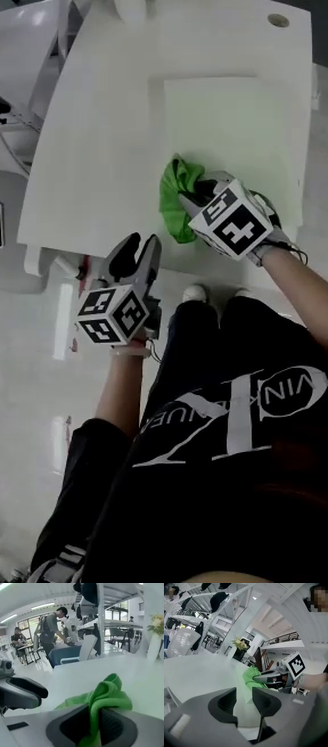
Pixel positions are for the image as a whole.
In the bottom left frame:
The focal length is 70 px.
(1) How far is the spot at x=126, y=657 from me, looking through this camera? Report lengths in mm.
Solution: approx. 442 mm
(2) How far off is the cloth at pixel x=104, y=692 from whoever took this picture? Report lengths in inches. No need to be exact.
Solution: approx. 4 in
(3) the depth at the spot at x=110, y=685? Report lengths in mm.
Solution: approx. 97 mm
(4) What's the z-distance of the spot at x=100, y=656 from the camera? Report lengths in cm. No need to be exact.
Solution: approx. 61 cm
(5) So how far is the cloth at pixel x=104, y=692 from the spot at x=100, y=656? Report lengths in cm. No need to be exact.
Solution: approx. 54 cm
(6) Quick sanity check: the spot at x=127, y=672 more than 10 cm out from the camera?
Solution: yes
